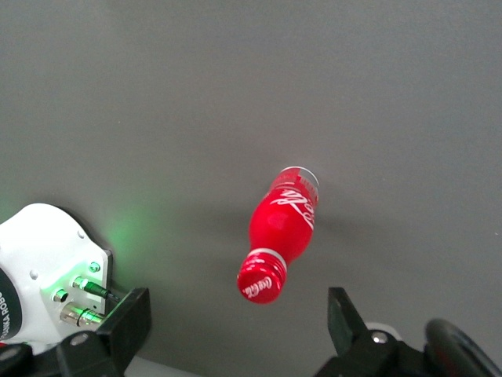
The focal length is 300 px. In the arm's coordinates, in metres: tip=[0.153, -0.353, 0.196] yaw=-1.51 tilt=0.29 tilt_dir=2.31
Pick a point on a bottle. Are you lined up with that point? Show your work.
Bottle: at (281, 225)
Spot straight below the gripper: (245, 271)
Gap right in the picture ~ 0.013 m
Gap up in the picture ~ 0.008 m
Picture right, in the arm's axes = (cos(yaw), sin(yaw)) = (cos(-1.51), sin(-1.51)) = (0.061, -0.998)
Picture up, in the arm's axes = (-sin(yaw), cos(yaw)) = (0.998, 0.061)
Move = gap right * picture right + gap up * picture up = 0.013 * (0.061, -0.998) + 0.008 * (0.998, 0.061) = (0.009, -0.012) m
Goal = tip + move = (0.153, -0.353) + (0.009, -0.012) = (0.162, -0.365) m
Length of the move = sqrt(0.009**2 + (-0.012)**2) = 0.015 m
Lined up (within 0.02 m)? 0.015 < 0.02, so yes
